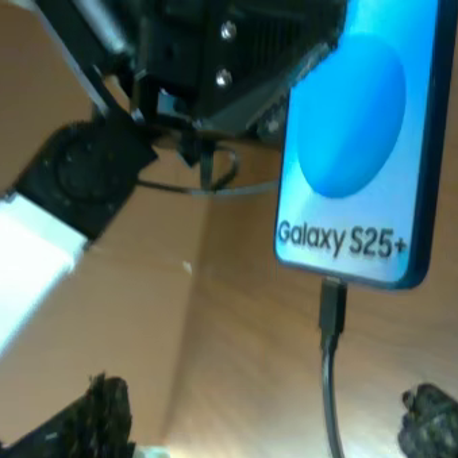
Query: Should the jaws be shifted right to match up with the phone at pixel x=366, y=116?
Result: yes
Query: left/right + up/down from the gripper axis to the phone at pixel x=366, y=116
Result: Right 3.1 centimetres, then up 4.8 centimetres.
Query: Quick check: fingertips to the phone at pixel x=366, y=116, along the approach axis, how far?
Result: Approx. 8.1 centimetres.
